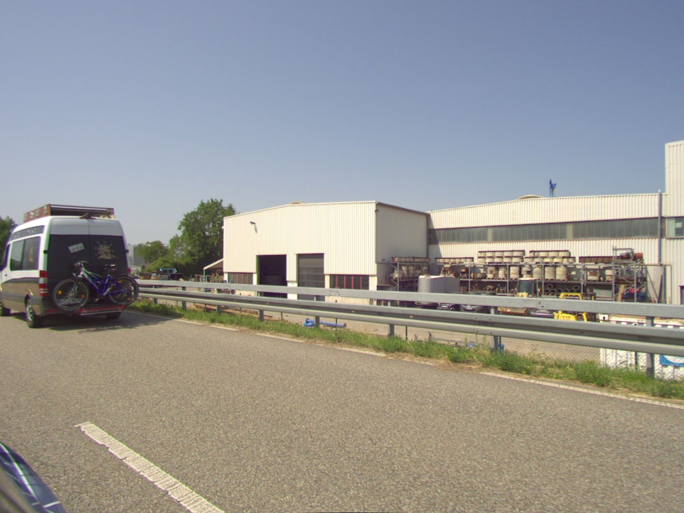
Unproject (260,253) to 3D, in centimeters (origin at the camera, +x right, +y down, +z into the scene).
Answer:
(-823, -26, 4357)

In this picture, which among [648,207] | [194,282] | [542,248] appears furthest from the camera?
[542,248]

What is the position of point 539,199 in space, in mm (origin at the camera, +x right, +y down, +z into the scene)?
(16492, -4624, 35042)

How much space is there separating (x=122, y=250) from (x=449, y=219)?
34.5m

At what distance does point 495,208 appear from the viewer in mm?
37369

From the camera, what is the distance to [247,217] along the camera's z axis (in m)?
44.8

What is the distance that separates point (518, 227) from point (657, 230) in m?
9.75

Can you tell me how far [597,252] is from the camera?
32259 mm

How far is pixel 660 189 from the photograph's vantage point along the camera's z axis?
97.9ft

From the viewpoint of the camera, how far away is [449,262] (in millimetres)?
39951

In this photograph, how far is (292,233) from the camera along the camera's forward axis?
4060 cm

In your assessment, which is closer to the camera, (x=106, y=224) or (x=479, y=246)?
(x=106, y=224)

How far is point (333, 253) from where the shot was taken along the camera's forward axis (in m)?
37.3

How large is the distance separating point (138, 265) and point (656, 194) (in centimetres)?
3439

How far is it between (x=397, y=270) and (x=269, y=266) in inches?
872

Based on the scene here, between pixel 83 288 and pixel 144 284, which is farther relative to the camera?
pixel 144 284

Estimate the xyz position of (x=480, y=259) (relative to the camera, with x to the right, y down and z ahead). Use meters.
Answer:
(12.15, 0.27, 36.92)

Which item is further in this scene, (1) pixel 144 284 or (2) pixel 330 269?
(2) pixel 330 269

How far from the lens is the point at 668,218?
29.6 metres

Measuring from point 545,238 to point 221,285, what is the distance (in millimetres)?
30700

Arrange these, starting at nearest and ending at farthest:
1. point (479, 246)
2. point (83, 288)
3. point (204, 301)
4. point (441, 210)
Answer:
point (83, 288) → point (204, 301) → point (479, 246) → point (441, 210)

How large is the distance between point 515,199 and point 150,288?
33622mm

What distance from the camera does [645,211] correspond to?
3038cm
